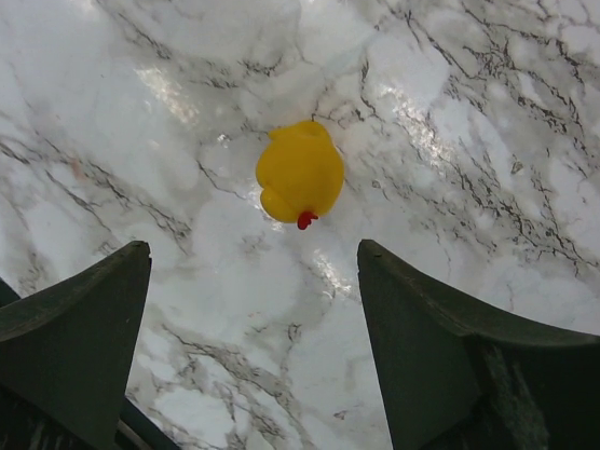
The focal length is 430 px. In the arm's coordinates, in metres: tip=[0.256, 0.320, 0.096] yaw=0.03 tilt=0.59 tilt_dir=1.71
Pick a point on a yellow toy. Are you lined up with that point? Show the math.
Yellow toy: at (301, 164)
Going straight down, the gripper lands at: (269, 187)
Gap right in the picture ≈ 0.017 m
Gap up in the picture ≈ 0.024 m
Picture right, in the arm's axes = (cos(yaw), sin(yaw)) = (cos(0.03), sin(0.03)) = (1.000, 0.030)
Picture up, in the arm's axes = (-sin(yaw), cos(yaw)) = (-0.030, 1.000)
Move = gap right × picture right + gap up × picture up = 0.017 × (1.000, 0.030) + 0.024 × (-0.030, 1.000) = (0.016, 0.025) m
Target = tip + move = (0.256, 0.320) + (0.016, 0.025) = (0.272, 0.345) m
Length of the move = √(0.016² + 0.025²) = 0.030 m
Lined up (within 0.02 m)? 0.030 ≥ 0.02, so no
